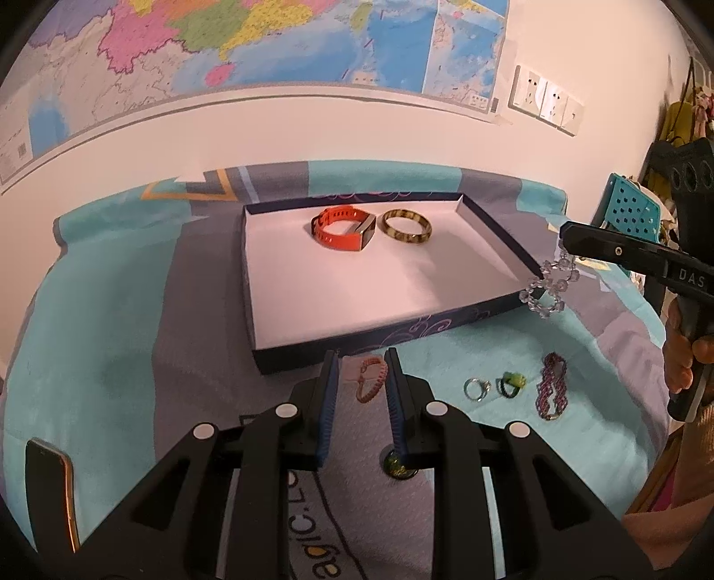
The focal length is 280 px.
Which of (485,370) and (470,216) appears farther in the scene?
(470,216)

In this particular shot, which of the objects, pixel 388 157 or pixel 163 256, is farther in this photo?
pixel 388 157

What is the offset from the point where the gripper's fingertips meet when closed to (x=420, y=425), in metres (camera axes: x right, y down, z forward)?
(0.019, 0.007, -0.056)

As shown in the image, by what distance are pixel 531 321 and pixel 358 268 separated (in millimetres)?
187

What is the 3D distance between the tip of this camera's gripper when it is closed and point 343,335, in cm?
4.3

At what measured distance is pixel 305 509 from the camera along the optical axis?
116 mm

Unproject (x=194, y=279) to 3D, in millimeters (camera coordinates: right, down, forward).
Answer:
(-155, -8, 225)

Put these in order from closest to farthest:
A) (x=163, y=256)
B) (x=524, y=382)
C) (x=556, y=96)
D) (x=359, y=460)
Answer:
(x=359, y=460)
(x=524, y=382)
(x=163, y=256)
(x=556, y=96)

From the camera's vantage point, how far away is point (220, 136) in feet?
0.929

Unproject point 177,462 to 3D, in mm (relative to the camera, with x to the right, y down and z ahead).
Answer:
(-50, 48, 51)

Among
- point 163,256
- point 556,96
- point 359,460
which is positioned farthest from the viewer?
point 556,96

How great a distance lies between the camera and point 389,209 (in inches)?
13.18

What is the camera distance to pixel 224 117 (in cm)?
26.8

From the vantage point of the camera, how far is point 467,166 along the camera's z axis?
16.66 inches

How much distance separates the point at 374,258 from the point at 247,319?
145mm

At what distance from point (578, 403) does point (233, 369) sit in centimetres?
29.4

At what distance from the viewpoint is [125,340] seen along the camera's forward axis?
0.165 metres

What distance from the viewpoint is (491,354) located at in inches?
8.29

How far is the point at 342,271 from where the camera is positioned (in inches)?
10.06

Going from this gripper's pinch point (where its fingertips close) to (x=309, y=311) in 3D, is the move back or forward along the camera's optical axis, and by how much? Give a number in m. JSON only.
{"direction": "forward", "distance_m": 0.088}

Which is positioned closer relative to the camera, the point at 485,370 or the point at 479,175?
the point at 485,370

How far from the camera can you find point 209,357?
0.575 ft

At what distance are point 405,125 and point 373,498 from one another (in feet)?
1.412

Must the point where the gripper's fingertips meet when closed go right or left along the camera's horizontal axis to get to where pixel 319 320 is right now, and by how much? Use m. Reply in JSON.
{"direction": "left", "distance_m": 0.031}

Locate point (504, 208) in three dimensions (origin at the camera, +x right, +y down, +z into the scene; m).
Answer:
(0.292, -0.159, 0.479)

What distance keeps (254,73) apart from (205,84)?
2.50 inches

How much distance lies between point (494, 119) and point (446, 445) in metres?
0.502
